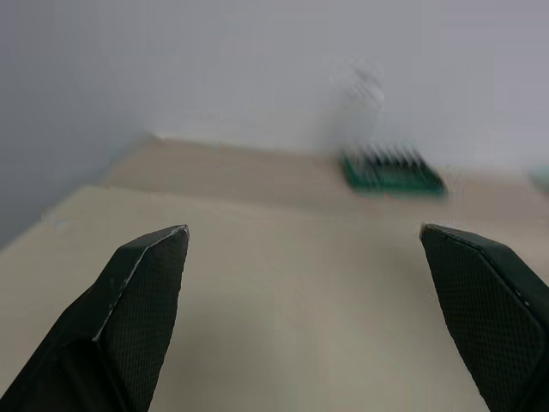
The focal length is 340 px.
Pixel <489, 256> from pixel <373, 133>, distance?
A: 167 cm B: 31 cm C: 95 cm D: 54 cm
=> D
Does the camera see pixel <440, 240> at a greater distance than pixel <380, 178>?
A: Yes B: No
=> B
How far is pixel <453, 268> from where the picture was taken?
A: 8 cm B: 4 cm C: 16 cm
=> A
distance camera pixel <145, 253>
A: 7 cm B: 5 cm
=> A
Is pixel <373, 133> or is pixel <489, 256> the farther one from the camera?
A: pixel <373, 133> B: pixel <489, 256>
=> A
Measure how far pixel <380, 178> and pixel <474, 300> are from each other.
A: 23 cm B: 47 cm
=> B
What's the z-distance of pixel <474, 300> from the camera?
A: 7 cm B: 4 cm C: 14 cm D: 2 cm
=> A
